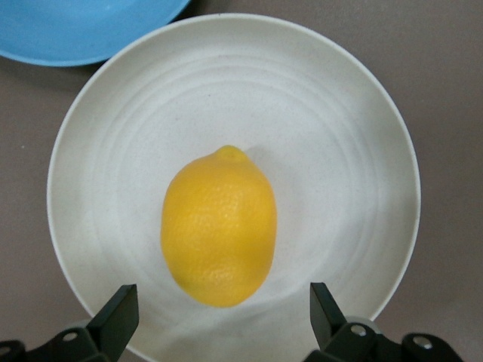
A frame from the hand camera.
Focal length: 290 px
**Question:** Assuming x increases rightward, does the blue plate at x=54, y=33 have a smaller x-coordinate than the image's centre pixel?
**Answer:** yes

**Question:** Is the part of the blue plate at x=54, y=33 lost if only the left half of the frame is kept?
**Answer:** no

